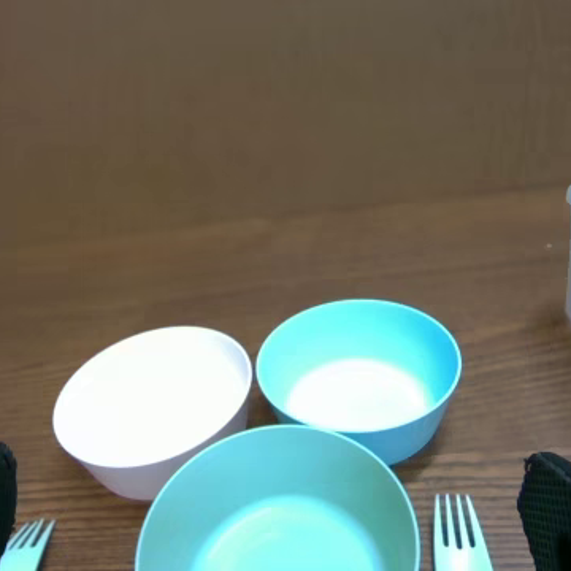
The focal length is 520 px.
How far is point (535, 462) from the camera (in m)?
0.092
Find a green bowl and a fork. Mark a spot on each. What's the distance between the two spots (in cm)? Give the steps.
Green bowl: pixel (287, 500), depth ≈ 27.3 cm
Fork: pixel (26, 546), depth ≈ 27.0 cm
Offset across the image ≈ 14.1 cm
Depth offset = 27.3 - 27.0 = 0.3 cm
Total distance = √(offset across the image² + depth offset²) = √(14.1² + 0.3²) = 14.1 cm
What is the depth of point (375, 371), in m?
0.361
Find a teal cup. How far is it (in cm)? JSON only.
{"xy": [360, 357], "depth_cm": 37.0}
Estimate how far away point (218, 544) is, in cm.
25.8
